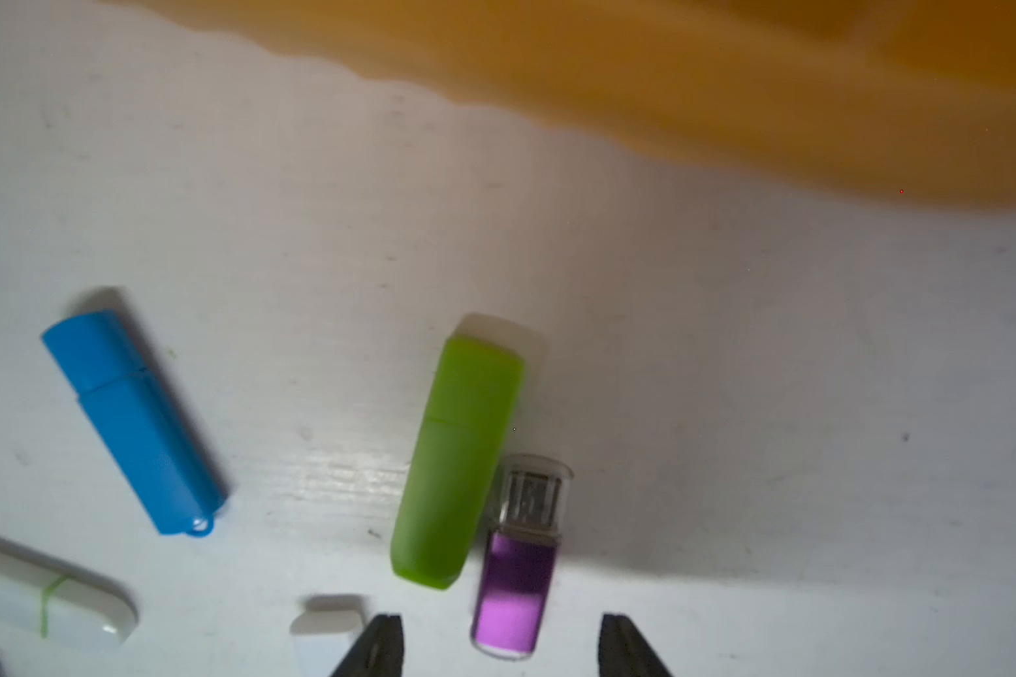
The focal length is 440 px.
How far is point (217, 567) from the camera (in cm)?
12.4
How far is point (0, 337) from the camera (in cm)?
10.7
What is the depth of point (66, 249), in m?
0.10
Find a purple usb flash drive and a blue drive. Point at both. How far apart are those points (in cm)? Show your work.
Purple usb flash drive: at (535, 480), depth ≈ 10.2 cm
Blue drive: at (125, 403), depth ≈ 9.9 cm
Offset in the image plane ≈ 9.4 cm
Depth offset = 10.2 − 9.9 = 0.3 cm
Distance = √(offset in the image plane² + depth offset²) = √(9.4² + 0.3²) = 9.4 cm
